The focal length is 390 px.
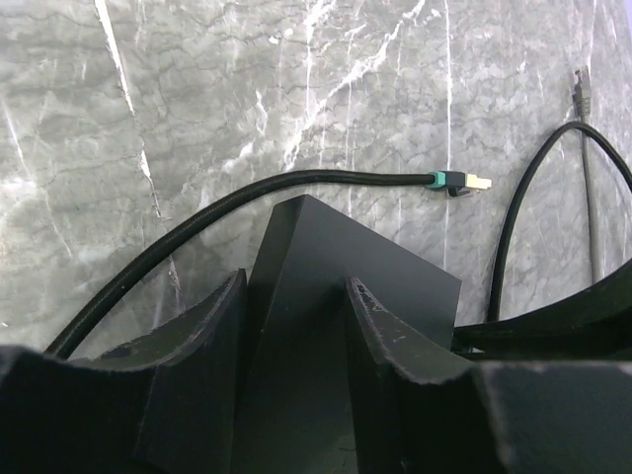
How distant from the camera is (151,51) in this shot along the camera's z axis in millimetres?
143

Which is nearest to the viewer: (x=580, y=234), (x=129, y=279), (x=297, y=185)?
(x=129, y=279)

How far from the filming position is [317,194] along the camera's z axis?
18.0 cm

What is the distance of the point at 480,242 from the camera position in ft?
0.817

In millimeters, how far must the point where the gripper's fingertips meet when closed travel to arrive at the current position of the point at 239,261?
26

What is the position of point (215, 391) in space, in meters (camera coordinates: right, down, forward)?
(-0.025, 0.039, 0.098)

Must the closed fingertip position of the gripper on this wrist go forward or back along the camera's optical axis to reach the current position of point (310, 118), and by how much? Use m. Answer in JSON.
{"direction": "forward", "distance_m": 0.032}

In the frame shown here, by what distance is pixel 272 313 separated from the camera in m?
0.132

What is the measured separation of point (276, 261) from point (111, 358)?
76mm

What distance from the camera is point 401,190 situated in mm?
212

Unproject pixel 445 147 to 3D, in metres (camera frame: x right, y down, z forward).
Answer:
(0.081, -0.057, 0.238)

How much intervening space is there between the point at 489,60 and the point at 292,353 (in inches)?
10.15

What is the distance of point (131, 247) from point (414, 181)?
0.482 feet

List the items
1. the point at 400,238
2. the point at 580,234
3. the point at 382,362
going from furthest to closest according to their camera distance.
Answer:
the point at 580,234 > the point at 400,238 > the point at 382,362

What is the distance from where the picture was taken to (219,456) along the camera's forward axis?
0.337ft

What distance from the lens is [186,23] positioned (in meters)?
0.152

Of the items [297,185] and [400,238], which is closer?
[297,185]

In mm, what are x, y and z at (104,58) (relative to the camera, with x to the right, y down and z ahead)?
(-74, -63, 134)

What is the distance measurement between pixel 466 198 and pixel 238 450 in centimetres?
19.6

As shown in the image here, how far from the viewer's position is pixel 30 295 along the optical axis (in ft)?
0.380

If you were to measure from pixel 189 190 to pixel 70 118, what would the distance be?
0.144ft

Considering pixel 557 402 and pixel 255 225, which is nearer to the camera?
pixel 557 402

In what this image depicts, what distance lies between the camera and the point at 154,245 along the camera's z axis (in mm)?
136

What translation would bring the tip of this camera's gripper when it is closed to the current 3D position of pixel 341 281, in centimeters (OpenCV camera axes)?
(1.6, -0.1, 0.4)

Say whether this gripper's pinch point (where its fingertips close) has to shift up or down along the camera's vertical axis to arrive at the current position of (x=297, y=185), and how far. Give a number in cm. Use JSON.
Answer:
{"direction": "up", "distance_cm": 4.2}

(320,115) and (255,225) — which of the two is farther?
(320,115)

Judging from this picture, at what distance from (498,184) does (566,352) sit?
148 millimetres
